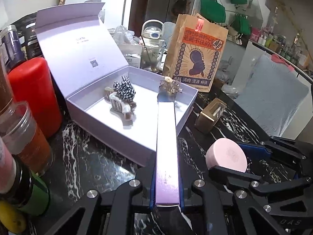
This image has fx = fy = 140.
the flat lilac card box located at (167, 148) width estimate = 1.4 centimetres
the open lilac gift box located at (130, 146) depth value = 20.4 centimetres
